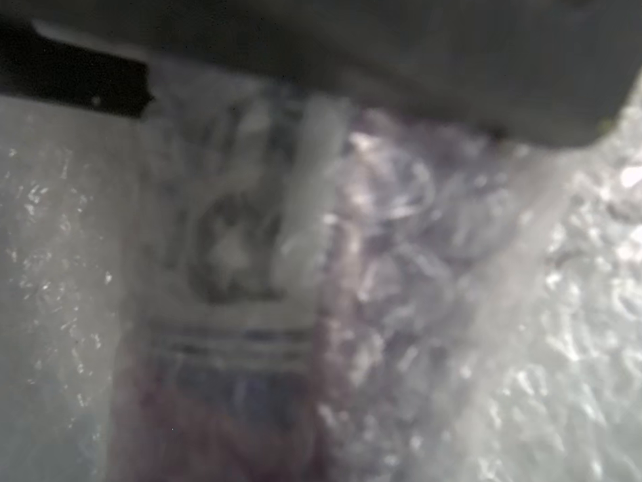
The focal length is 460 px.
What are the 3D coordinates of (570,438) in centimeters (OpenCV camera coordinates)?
(4.7, 3.7, 10.4)

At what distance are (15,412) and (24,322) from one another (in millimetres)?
33

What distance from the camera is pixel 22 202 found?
0.14 metres

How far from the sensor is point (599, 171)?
4.02 inches

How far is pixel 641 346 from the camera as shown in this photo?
10.1 centimetres

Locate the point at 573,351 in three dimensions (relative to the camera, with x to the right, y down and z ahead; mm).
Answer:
(47, 21, 104)

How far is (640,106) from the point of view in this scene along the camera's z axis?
0.10 m

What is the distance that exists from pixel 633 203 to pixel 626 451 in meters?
0.04

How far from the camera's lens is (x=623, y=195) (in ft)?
0.33

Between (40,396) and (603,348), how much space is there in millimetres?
157

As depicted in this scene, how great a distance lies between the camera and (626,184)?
0.10 metres

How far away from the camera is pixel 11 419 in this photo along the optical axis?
0.14 meters

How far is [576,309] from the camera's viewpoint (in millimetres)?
103

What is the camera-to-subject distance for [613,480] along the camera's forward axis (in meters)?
0.10

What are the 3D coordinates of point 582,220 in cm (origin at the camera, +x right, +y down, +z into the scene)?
(4.7, -0.3, 10.3)
